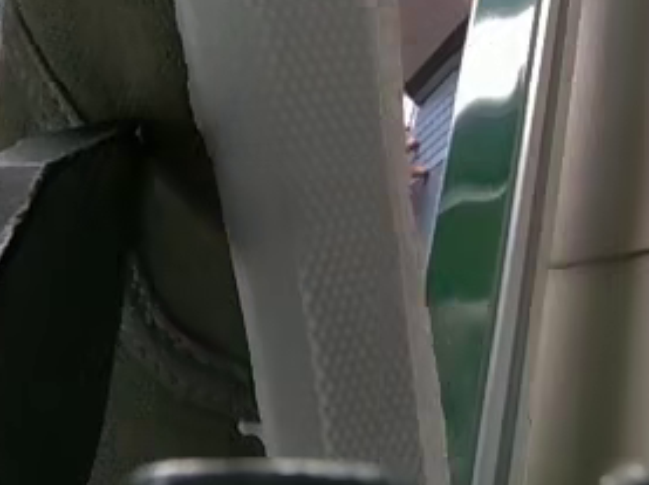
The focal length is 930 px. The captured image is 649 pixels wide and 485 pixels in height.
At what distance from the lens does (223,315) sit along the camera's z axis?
0.333ft

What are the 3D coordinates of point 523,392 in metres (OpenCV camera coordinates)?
(0.079, 0.058, 0.376)

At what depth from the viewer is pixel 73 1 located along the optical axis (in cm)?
10.3

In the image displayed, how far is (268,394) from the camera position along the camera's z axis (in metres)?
0.10

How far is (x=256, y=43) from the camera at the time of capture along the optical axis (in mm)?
85

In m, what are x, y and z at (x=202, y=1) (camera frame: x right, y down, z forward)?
(-0.011, -0.022, 0.085)

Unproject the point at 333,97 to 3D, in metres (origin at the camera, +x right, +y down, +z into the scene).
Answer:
(0.001, -0.014, 0.087)

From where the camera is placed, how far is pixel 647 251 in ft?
1.30

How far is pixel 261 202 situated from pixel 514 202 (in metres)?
0.32

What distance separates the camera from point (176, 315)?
0.339 feet

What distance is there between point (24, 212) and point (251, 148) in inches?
0.97

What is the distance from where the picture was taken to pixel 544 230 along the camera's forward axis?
39.9 centimetres

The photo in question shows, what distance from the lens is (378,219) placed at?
0.09 m

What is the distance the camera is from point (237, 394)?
0.10 meters
